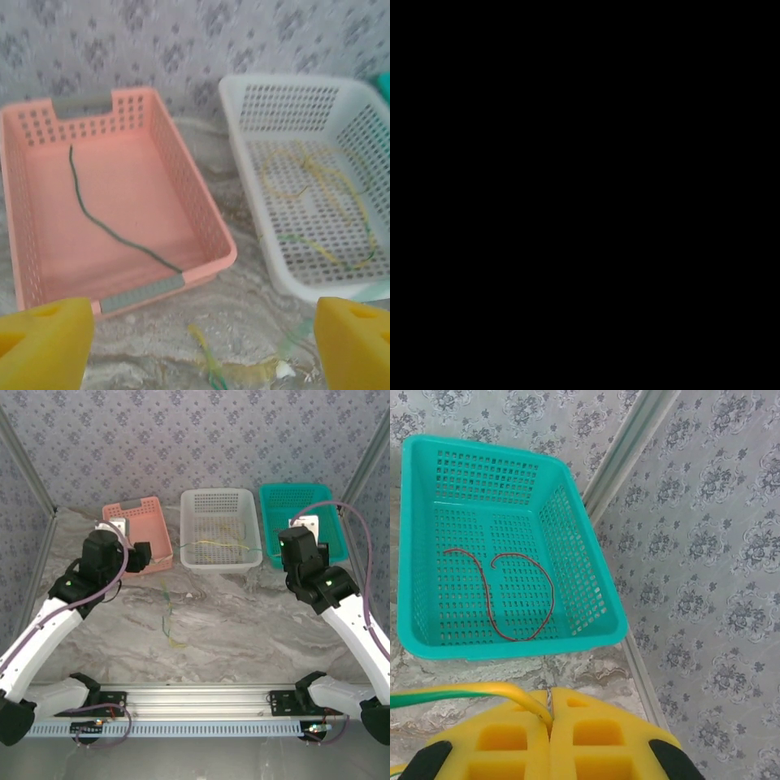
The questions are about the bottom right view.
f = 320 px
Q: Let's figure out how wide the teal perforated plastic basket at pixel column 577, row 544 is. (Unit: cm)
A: 26.2cm
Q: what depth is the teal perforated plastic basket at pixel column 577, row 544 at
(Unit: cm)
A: 48.7cm
